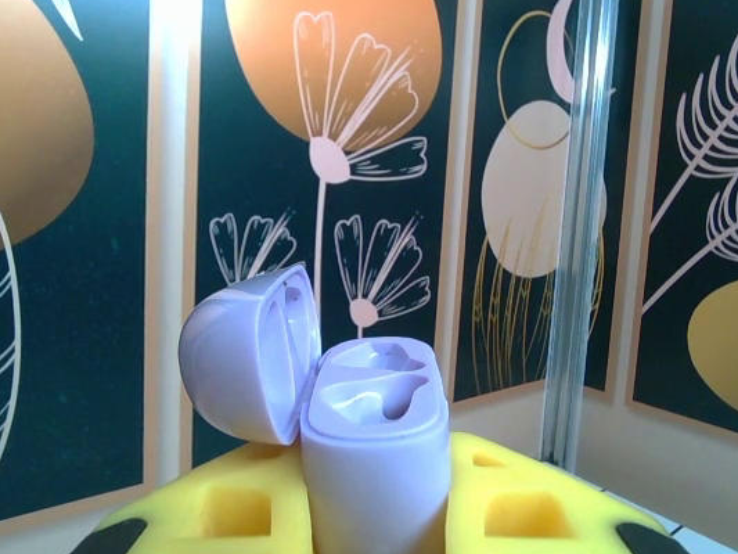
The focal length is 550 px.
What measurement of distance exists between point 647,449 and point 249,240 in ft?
2.076

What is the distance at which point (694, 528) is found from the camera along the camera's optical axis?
72.5 cm

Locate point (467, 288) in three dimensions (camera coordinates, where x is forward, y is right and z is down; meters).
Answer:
(0.716, 0.129, 0.015)

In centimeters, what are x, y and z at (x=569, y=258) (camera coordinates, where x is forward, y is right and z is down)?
(83.1, 30.7, -2.9)

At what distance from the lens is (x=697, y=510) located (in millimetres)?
721

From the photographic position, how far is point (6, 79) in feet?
1.257

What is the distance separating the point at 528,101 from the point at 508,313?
295 mm

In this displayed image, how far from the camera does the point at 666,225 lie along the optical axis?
739 millimetres

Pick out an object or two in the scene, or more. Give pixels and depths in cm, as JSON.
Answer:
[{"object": "case", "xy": [370, 461], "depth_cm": 6.7}]

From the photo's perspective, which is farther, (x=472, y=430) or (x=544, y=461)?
(x=544, y=461)

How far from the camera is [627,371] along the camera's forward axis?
0.792 metres

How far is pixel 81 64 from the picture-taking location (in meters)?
0.409

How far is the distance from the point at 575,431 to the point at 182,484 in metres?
0.881

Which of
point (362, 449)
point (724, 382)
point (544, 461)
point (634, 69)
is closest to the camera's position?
point (362, 449)

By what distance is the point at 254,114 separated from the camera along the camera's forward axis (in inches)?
19.73

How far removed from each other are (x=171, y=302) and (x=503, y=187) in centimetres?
45.7

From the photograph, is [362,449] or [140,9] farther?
[140,9]

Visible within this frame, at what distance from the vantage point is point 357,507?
0.069 metres
